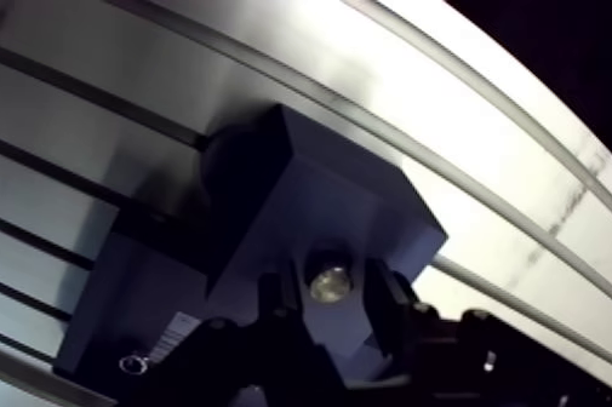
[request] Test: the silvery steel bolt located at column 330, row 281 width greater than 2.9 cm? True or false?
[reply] False
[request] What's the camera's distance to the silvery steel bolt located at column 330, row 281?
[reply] 18.0 cm
